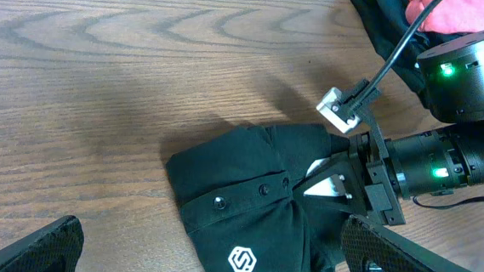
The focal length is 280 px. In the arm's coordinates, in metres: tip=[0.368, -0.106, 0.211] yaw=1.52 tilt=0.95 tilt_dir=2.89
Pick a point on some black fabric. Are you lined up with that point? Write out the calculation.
Black fabric: at (264, 221)
Where the gripper would land if lowered vertically: (155, 256)
Gap right in the image: about 0.098 m
Gap up in the image: about 0.031 m
Image right, in the arm's axes = (cos(yaw), sin(yaw)) = (cos(1.52), sin(1.52)) = (0.051, 0.999)
Image up, in the arm's axes = (-sin(yaw), cos(yaw)) = (-0.999, 0.051)
Move = gap right * image right + gap up * image up = 0.098 * (0.051, 0.999) + 0.031 * (-0.999, 0.051) = (-0.026, 0.099) m
New position = tip + move = (0.368, -0.106) + (-0.026, 0.099) = (0.342, -0.007) m
Distance to move = sqrt((-0.026)^2 + 0.099^2) = 0.102 m
Lined up (within 0.02 m)? 0.102 >= 0.02, so no
